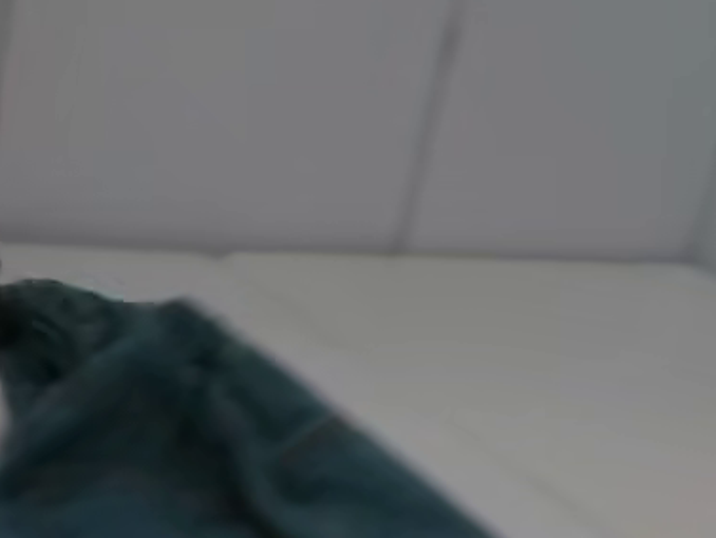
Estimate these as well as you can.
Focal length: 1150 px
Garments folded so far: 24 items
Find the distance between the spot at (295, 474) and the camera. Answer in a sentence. From where the picture was taken, the spot at (295, 474) is about 499mm away.
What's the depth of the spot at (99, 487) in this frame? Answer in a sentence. The range from the camera to the spot at (99, 487) is 488mm.
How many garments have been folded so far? So far, 24 items have been folded.
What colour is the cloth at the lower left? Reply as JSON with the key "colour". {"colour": "dark teal"}
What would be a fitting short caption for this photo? Crumpled fabric on a pale surface
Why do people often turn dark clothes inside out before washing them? It helps protect the outer side from fading and wear.
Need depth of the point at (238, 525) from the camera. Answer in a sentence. From the viewpoint of this photo, the point at (238, 525) is 490mm away.
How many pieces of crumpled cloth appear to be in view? One
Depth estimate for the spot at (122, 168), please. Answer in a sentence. The camera is separated from the spot at (122, 168) by 848mm.
